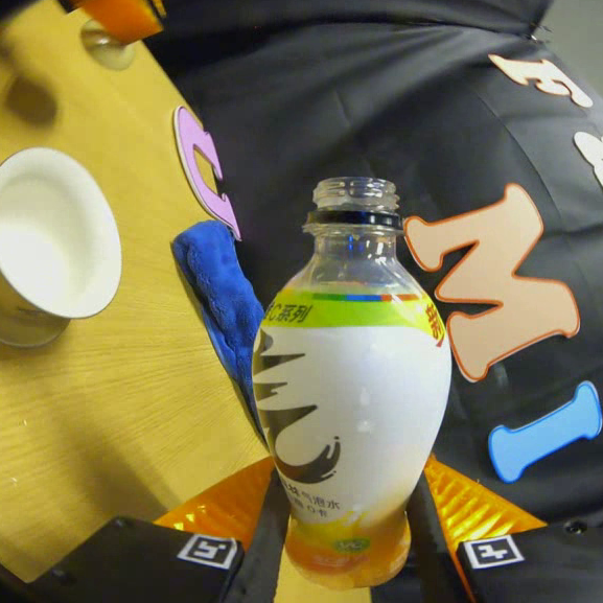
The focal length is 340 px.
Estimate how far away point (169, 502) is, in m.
0.21
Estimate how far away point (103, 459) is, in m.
0.17
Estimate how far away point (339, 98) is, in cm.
70.4
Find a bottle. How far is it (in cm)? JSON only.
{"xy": [350, 355], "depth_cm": 7.5}
